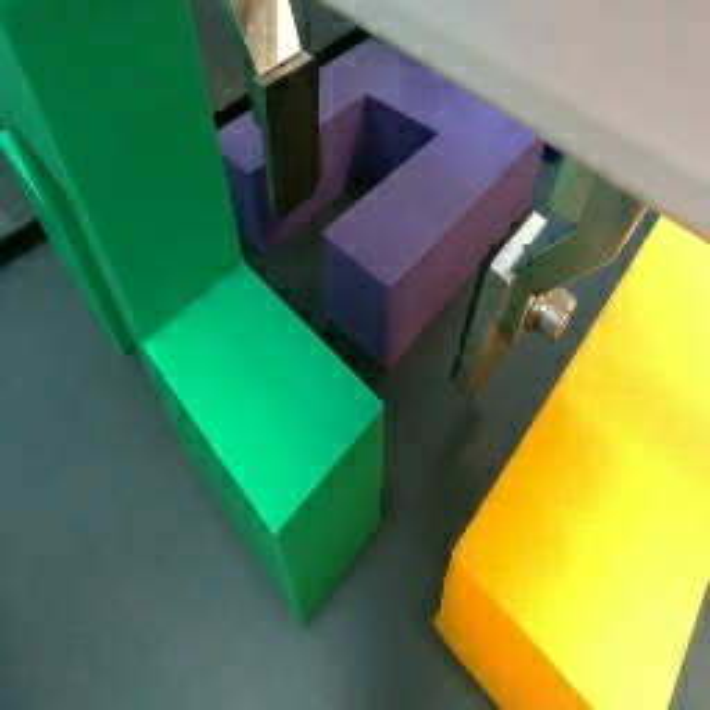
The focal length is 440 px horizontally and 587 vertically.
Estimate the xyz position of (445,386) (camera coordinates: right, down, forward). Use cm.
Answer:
(3.4, 0.7, 14.9)

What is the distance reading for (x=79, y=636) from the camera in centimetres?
11.3

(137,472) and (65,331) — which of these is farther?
(65,331)

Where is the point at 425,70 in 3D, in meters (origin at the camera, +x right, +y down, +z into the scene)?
(0.037, -0.100, 0.200)

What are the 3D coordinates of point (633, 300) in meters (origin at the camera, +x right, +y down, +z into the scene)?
(0.076, -0.011, 0.115)

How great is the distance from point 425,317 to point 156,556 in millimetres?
105

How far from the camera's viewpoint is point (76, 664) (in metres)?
0.110

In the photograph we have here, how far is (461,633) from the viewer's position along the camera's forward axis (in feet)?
0.323

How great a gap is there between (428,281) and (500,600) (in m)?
0.087

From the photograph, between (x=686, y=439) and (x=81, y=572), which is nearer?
(x=686, y=439)

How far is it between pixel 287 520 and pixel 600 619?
5.8cm

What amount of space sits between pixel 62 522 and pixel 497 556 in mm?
123

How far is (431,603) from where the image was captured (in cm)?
11.5

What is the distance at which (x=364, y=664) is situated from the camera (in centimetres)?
10.8

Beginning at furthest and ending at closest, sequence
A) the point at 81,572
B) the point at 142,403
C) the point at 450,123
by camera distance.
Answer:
the point at 450,123
the point at 142,403
the point at 81,572

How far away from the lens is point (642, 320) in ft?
0.364

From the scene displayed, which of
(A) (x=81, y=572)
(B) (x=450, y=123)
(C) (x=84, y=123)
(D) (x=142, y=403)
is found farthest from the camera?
(B) (x=450, y=123)

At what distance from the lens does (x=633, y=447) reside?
0.305ft

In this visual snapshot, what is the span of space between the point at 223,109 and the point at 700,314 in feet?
0.731

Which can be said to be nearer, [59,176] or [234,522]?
[59,176]

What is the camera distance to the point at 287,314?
4.11 inches

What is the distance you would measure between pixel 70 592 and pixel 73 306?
0.300 feet

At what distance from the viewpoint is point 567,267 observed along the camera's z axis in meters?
0.111
